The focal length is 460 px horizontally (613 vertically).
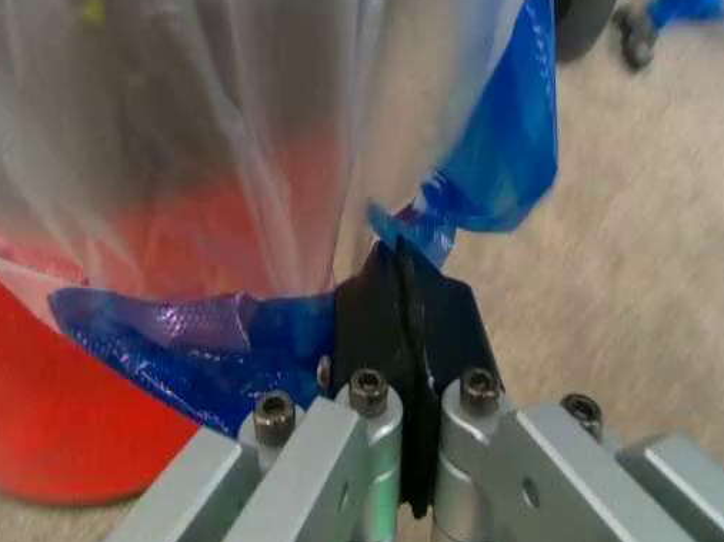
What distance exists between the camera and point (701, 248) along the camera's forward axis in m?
0.557

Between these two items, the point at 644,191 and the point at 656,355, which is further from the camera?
the point at 644,191

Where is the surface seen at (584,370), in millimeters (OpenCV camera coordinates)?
(225, 75, 470)

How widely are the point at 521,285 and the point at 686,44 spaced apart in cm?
50.9

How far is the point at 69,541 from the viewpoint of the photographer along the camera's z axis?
14.08 inches

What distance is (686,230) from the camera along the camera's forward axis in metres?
0.569

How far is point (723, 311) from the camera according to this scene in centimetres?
51.9

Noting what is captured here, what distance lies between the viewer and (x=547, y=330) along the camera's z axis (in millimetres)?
489

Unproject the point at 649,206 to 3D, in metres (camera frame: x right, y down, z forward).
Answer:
(0.360, -0.061, 0.583)

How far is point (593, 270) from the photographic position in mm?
529

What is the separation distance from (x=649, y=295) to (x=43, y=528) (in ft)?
1.990

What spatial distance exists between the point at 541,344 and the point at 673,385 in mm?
133

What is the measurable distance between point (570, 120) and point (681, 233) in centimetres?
17.6

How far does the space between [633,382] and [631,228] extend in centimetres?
16.4

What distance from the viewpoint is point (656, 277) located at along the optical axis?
53.1cm

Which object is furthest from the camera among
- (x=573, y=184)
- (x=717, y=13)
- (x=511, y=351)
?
(x=717, y=13)

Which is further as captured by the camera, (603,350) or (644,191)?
(644,191)

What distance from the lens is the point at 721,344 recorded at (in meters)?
0.499

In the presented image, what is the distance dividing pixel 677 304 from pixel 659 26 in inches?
17.17

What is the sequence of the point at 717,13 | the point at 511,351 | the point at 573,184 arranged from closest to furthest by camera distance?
1. the point at 511,351
2. the point at 573,184
3. the point at 717,13

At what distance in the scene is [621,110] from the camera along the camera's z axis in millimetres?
663

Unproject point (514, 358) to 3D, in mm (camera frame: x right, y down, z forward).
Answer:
(154, 66, 470)
